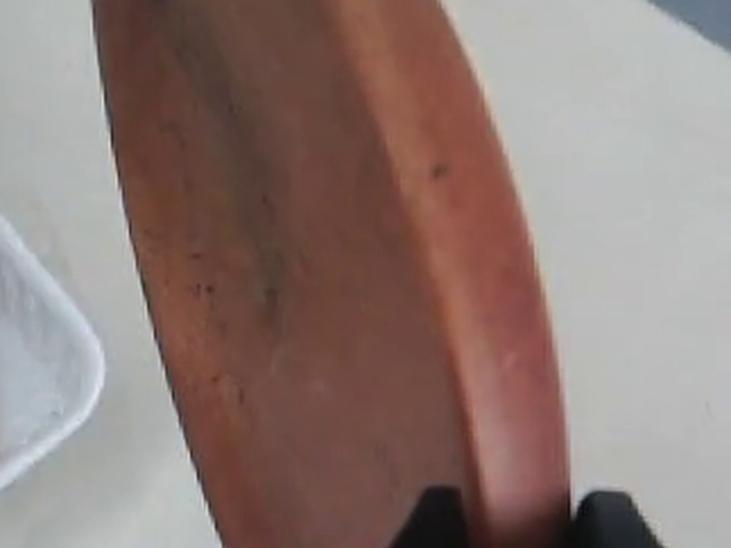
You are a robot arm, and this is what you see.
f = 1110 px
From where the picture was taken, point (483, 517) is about ten centimetres away.
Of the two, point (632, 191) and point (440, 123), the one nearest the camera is point (440, 123).
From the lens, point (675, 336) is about forty centimetres away.
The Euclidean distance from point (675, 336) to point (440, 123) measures thirty-two centimetres.
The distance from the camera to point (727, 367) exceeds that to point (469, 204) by thirty centimetres.
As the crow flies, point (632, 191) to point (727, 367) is eight centimetres.
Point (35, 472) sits thirty-five centimetres from the camera.
